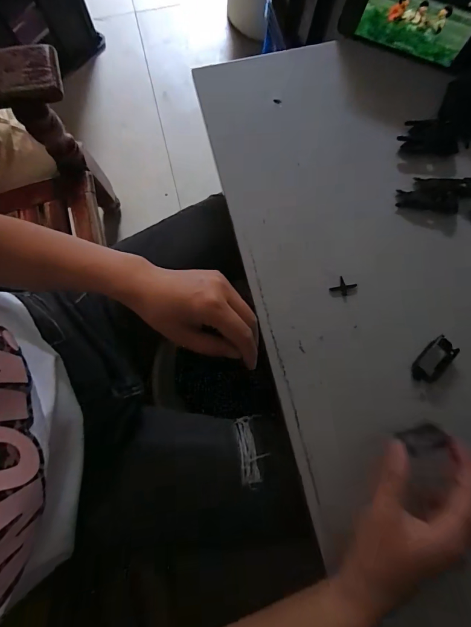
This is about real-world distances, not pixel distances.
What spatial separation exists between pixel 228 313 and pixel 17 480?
0.595 ft

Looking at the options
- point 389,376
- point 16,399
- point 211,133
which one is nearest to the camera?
point 16,399

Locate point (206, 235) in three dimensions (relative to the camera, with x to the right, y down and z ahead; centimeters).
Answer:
(-4.3, -12.1, 47.7)

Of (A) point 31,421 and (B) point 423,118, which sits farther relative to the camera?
(B) point 423,118

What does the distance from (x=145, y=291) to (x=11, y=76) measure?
39.1 centimetres

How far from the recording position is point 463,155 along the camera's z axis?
36.6 cm

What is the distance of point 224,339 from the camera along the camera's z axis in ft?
0.971

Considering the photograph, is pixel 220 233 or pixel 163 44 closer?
pixel 220 233

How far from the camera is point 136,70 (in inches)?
40.95

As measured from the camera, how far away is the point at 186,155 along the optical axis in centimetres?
112.7

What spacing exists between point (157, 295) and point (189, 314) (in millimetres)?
33

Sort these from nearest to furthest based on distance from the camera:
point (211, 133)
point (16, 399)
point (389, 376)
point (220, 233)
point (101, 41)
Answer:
1. point (16, 399)
2. point (389, 376)
3. point (211, 133)
4. point (220, 233)
5. point (101, 41)

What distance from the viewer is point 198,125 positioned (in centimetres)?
105.4

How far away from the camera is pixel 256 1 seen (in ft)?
2.855

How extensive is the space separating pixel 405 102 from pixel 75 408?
1.661 ft

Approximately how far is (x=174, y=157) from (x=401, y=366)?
3.522 feet

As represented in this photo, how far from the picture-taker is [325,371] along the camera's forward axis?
34.9 centimetres

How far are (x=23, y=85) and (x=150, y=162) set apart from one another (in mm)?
596

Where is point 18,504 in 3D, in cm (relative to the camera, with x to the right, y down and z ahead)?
(-14.1, 11.7, 23.7)

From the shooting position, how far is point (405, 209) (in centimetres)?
37.0

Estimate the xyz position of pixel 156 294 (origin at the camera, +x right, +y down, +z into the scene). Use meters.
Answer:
(-0.070, -0.021, 0.291)

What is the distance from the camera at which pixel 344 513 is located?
0.331 m

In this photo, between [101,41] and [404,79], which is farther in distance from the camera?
[101,41]
